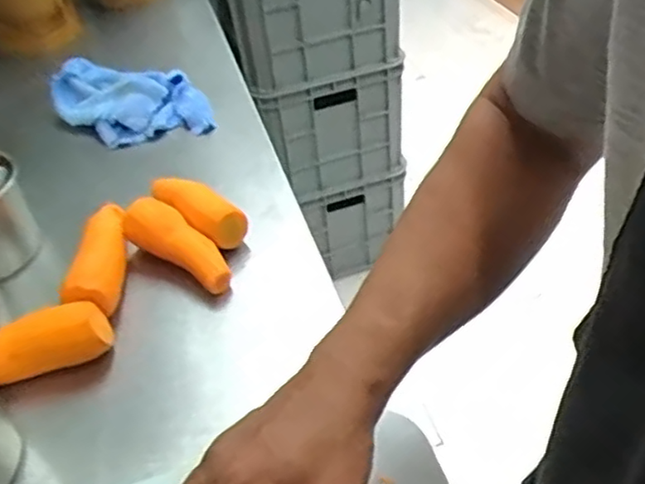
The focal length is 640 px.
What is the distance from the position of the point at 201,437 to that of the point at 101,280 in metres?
0.162

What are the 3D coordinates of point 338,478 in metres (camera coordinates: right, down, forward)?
(0.008, 0.115, 0.311)

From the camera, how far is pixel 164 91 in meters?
0.781

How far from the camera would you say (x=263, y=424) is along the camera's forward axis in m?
0.328

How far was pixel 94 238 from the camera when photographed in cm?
56.5

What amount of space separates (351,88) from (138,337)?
93.8 centimetres

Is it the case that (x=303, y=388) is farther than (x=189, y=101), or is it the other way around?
(x=189, y=101)

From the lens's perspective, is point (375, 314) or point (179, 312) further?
point (179, 312)

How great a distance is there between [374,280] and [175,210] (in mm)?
285

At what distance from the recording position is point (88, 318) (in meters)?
0.503

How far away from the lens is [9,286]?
1.921ft

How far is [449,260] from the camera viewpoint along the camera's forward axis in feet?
1.194

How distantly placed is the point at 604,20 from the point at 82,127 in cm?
65.4

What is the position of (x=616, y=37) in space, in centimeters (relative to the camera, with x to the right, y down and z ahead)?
(11.4, -7.9, 24.8)

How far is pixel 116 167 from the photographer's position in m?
0.785

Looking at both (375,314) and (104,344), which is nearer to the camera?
(375,314)

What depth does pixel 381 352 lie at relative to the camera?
34.6cm

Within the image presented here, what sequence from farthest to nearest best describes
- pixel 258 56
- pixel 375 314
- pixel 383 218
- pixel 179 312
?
pixel 383 218 > pixel 258 56 > pixel 179 312 > pixel 375 314

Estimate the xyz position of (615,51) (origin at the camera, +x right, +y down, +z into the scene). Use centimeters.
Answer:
(11.5, -7.5, 25.1)

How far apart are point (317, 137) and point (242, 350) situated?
2.990 ft

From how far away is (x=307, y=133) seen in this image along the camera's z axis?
4.486ft

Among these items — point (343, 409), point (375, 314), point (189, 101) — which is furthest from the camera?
point (189, 101)

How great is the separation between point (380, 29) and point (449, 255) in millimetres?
1021
